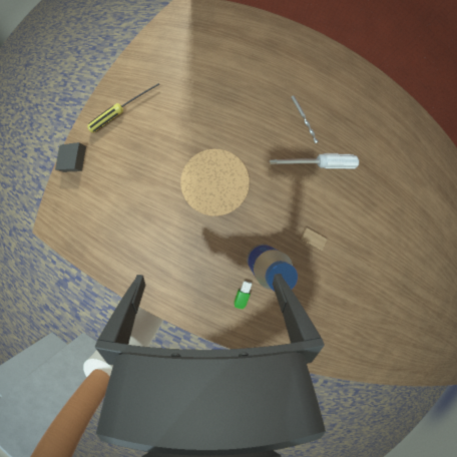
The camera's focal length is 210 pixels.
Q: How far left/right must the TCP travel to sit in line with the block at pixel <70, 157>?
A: 23.0 centimetres to the left
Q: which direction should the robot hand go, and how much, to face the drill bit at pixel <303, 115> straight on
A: 15.2 centimetres to the right and 13.4 centimetres up
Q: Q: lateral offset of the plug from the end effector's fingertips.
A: 4.8 centimetres to the right
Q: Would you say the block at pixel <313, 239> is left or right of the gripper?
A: right
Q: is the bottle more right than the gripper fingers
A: yes
